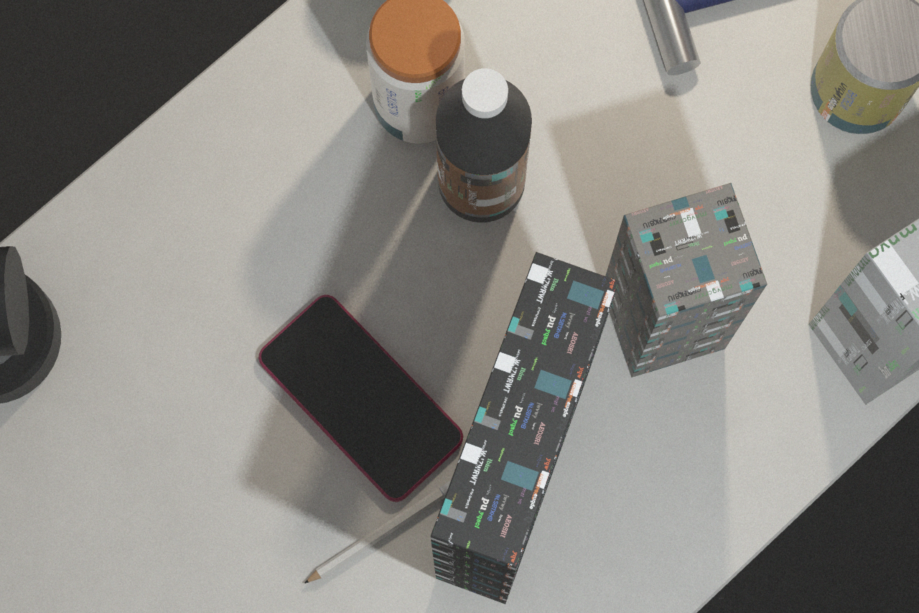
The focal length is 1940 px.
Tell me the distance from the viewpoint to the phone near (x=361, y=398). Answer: It's roughly 142 cm from the lens.
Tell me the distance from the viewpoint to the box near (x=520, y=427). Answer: It's roughly 114 cm from the lens.
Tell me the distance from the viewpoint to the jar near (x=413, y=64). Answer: It's roughly 133 cm from the lens.
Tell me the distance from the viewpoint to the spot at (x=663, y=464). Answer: It's roughly 142 cm from the lens.
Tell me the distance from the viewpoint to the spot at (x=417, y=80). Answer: It's roughly 134 cm from the lens.
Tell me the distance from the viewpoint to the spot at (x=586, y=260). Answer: It's roughly 145 cm from the lens.
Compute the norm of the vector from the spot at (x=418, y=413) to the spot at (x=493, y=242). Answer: Roughly 14 cm.
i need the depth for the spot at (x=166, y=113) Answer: Roughly 148 cm.
